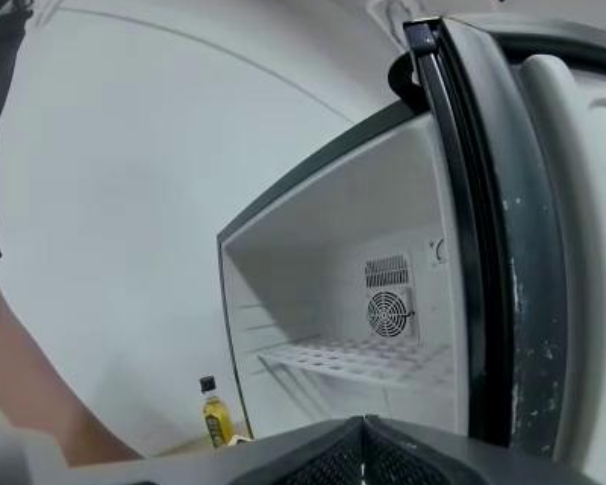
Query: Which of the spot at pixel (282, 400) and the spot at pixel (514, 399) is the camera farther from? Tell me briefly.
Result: The spot at pixel (282, 400) is the more distant one.
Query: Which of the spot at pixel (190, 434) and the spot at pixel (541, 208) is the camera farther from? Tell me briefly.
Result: The spot at pixel (190, 434) is the more distant one.
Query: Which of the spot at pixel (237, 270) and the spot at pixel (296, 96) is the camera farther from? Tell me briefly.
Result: The spot at pixel (296, 96) is the more distant one.
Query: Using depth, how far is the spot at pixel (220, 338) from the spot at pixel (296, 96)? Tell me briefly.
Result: ~41.8 inches
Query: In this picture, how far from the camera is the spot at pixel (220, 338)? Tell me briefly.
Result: Close to 24.5 inches.
